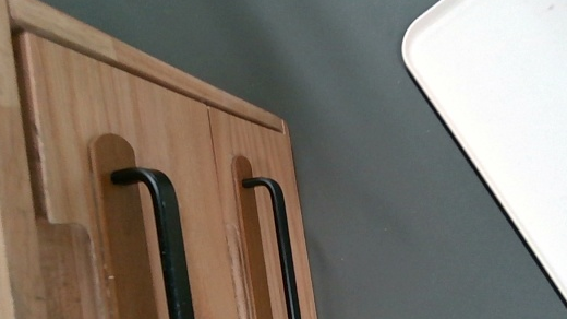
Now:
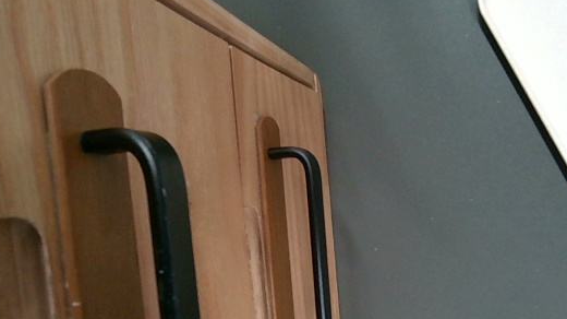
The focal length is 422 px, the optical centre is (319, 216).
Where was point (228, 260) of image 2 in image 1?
[213, 262]
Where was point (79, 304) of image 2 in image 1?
[113, 277]
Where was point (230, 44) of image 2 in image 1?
[208, 105]
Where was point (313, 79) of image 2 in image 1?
[281, 124]
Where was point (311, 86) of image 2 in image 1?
[279, 130]
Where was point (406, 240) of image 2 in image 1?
[366, 250]
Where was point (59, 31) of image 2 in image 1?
[96, 111]
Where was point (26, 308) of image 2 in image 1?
[82, 279]
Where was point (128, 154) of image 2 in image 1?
[140, 184]
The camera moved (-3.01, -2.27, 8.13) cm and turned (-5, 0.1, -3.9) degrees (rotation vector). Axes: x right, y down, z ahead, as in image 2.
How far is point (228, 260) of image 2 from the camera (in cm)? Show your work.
In image 1: (213, 262)
Lens distortion: small
Corrected for the turn = (213, 262) rotated by (5, -0.1, 3.9) degrees = (211, 218)
Shift in y = 218 − 260 = -42 px
Pixels from centre = 218 − 216 = 2 px
Depth = (focal length × move down − pixels from centre × move ahead) ÷ shift = (422 × (-2.27) − 2 × 8.13) ÷ (-42) = (-957.94 − 16.26) ÷ (-42) = -974.2 ÷ (-42) = 23.2 cm
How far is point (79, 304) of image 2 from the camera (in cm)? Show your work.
In image 1: (113, 277)
Lens distortion: small
Corrected for the turn = (113, 277) rotated by (5, -0.1, 3.9) degrees = (111, 226)
Shift in y = 226 − 304 = -78 px
Pixels from centre = 226 − 216 = 10 px
Depth = (focal length × move down − pixels from centre × move ahead) ÷ shift = (422 × (-2.27) − 10 × 8.13) ÷ (-78) = (-957.94 − 81.3) ÷ (-78) = -1039.24 ÷ (-78) = 13.3 cm
